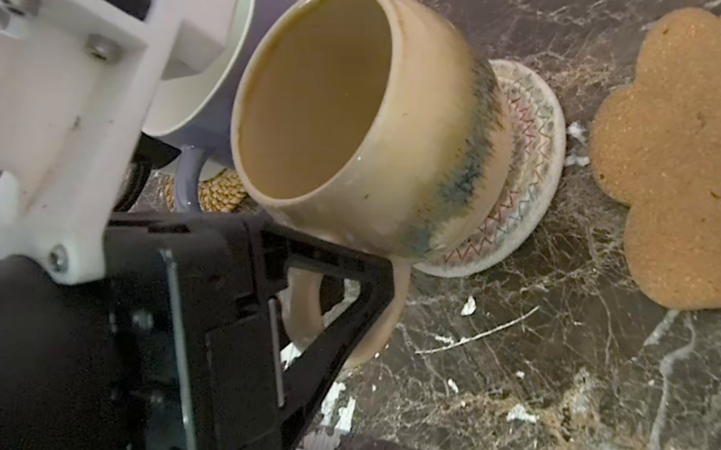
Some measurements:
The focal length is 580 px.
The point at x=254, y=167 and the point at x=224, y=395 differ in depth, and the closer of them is the point at x=224, y=395.
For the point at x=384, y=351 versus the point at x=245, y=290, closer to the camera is the point at x=245, y=290.
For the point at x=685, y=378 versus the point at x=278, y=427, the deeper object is the point at x=685, y=378.
